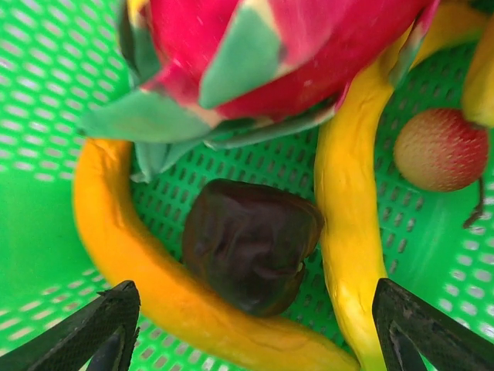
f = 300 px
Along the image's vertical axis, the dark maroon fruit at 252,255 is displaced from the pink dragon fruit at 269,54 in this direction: down.
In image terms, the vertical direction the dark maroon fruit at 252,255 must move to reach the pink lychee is up.
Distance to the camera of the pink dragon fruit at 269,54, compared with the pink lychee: closer.
